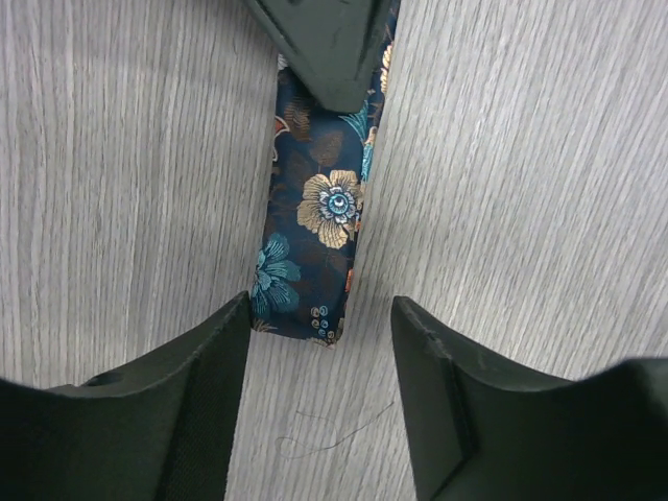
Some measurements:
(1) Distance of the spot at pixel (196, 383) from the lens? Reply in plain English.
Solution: The spot at pixel (196, 383) appears at a camera distance of 3.2in.
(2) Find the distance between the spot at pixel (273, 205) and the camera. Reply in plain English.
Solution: The spot at pixel (273, 205) is at a depth of 5.1in.
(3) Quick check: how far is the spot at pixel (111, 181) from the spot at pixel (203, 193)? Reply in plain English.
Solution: The 3D distance between the spot at pixel (111, 181) and the spot at pixel (203, 193) comes to 1.4in.
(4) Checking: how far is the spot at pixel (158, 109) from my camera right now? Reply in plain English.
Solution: The depth of the spot at pixel (158, 109) is 5.7in.
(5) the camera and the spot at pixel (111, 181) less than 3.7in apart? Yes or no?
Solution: no
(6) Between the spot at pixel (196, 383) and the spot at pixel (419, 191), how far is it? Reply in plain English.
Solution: distance from the spot at pixel (419, 191) to the spot at pixel (196, 383) is roughly 4.0in
